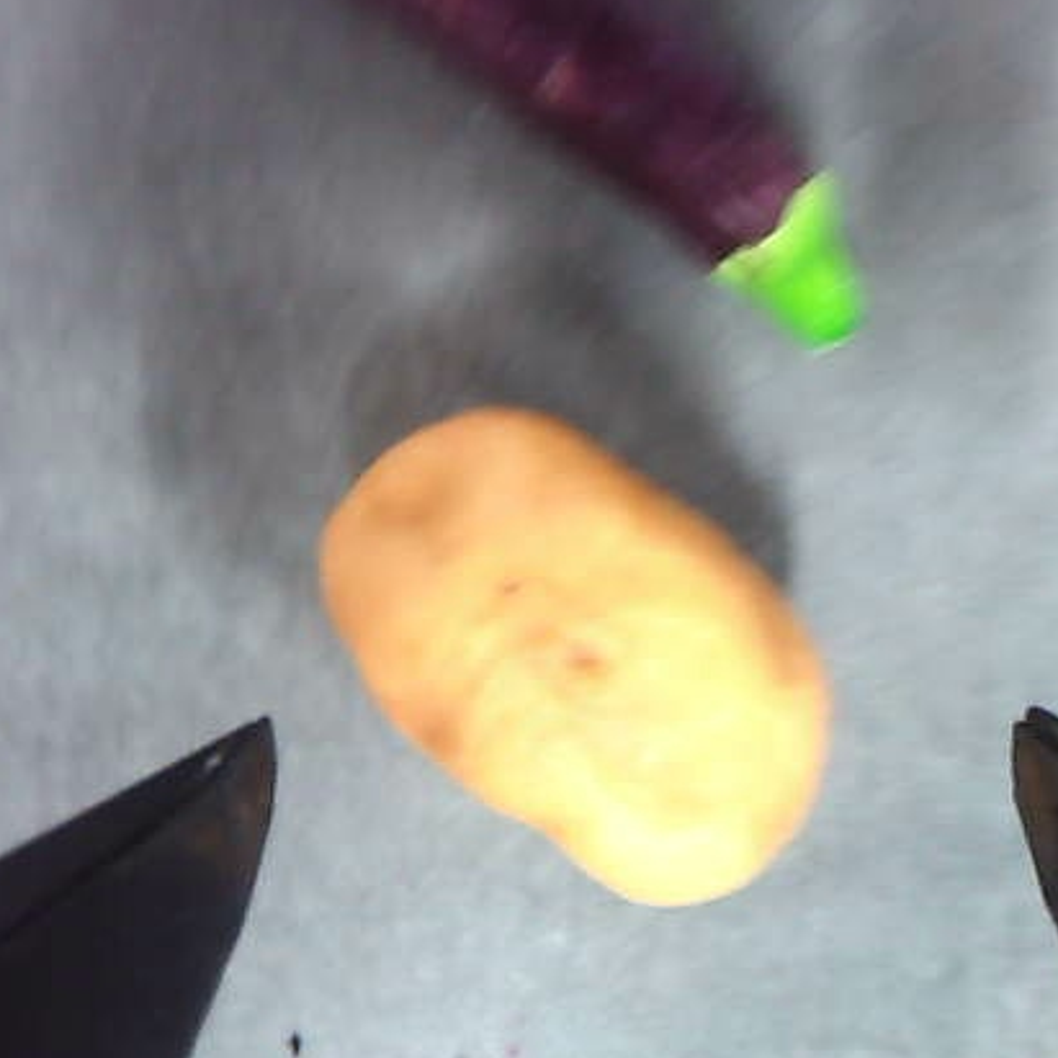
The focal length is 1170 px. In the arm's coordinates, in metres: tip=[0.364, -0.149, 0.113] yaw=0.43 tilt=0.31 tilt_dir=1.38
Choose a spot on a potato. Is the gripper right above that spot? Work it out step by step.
Potato: at (552, 624)
Spot straight below the gripper: (591, 658)
Offset right in the picture ≈ -0.006 m
Offset up in the picture ≈ 0.006 m
Picture right, in the arm's axes = (cos(yaw), sin(yaw)) = (cos(0.43), sin(0.43)) = (0.909, 0.417)
Picture up, in the arm's axes = (-sin(yaw), cos(yaw)) = (-0.417, 0.909)
Move = offset right × picture right + offset up × picture up = -0.006 × (0.909, 0.417) + 0.006 × (-0.417, 0.909) = (-0.008, 0.003) m
Target = tip + move = (0.364, -0.149) + (-0.008, 0.003) = (0.356, -0.146) m
Distance to move = √((-0.008)² + 0.003²) = 0.009 m
Lined up (within 0.02 m)? 0.009 < 0.02, so yes
